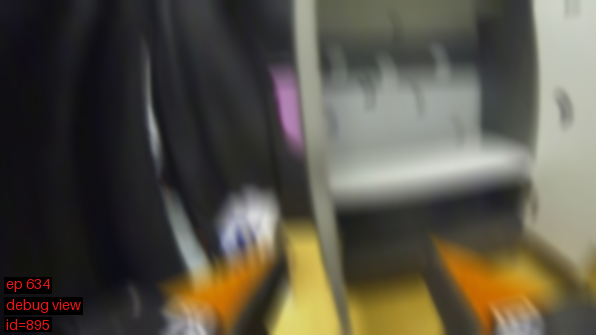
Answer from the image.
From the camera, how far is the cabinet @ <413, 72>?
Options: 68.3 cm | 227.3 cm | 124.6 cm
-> 68.3 cm
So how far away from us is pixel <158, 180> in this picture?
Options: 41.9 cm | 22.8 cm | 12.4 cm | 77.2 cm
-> 77.2 cm
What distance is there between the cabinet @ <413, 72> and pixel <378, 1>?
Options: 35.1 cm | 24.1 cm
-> 24.1 cm
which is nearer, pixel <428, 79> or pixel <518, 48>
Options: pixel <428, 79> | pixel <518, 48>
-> pixel <518, 48>
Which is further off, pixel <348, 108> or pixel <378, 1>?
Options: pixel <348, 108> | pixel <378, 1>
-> pixel <348, 108>
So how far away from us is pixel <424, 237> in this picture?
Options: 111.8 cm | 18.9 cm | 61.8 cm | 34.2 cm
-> 61.8 cm
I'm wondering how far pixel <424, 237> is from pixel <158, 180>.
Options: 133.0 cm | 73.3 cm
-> 73.3 cm
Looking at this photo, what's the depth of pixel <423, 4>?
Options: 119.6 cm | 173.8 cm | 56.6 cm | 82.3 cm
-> 56.6 cm
